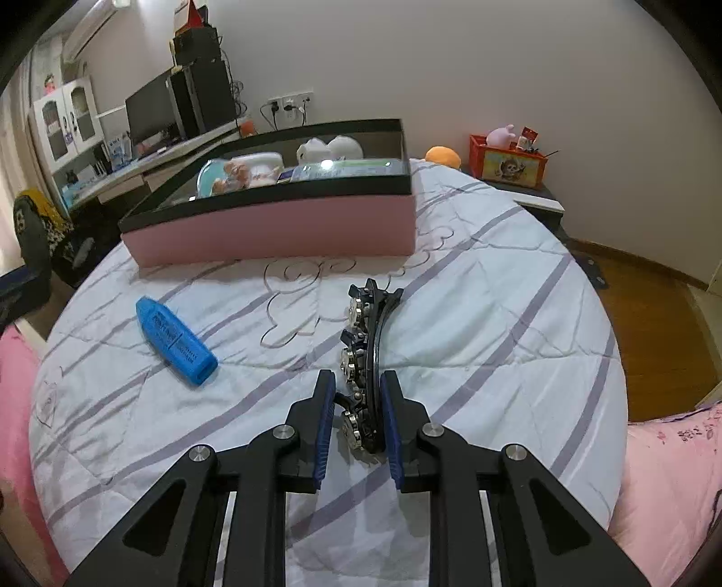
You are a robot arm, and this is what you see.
camera distance the desk near (136, 174) minus the black hair clip near (368, 361) (cm) ... 75.3
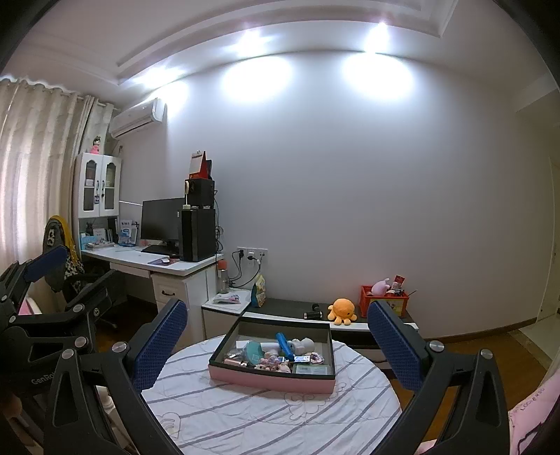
camera distance the orange plush octopus near (342, 310) minus the blue tube near (284, 345) (cm) ... 77.6
